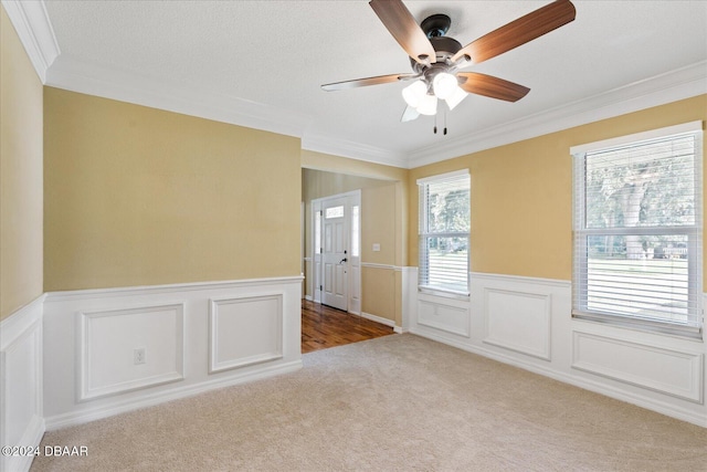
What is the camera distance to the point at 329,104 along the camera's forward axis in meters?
3.02

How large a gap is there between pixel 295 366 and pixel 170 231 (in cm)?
170

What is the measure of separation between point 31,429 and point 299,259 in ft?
7.06

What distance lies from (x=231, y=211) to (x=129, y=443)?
69.7 inches

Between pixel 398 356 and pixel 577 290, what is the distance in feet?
6.04

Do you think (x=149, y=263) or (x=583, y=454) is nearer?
(x=583, y=454)

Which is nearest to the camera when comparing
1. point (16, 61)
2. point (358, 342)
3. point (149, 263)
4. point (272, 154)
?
point (16, 61)

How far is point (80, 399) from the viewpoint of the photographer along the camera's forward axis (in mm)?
2355

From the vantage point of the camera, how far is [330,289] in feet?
20.9

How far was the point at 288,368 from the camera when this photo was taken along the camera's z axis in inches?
130

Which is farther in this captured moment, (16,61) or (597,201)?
(597,201)

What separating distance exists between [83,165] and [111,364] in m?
1.43

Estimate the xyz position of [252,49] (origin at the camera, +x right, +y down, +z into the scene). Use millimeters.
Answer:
(-632, -1168, 2146)

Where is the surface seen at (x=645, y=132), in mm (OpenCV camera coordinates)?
(2246, -798, 2637)

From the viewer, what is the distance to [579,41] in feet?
6.73

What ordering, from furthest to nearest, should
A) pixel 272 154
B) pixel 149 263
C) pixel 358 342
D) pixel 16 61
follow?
pixel 358 342
pixel 272 154
pixel 149 263
pixel 16 61

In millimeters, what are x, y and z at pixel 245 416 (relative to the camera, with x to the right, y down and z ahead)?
(-774, 1294, 2465)

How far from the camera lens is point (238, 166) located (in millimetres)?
3053

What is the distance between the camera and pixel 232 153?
3025mm

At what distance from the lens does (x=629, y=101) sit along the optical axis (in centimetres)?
271

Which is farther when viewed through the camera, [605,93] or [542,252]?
[542,252]

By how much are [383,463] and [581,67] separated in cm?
285

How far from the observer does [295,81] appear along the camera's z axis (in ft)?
8.46
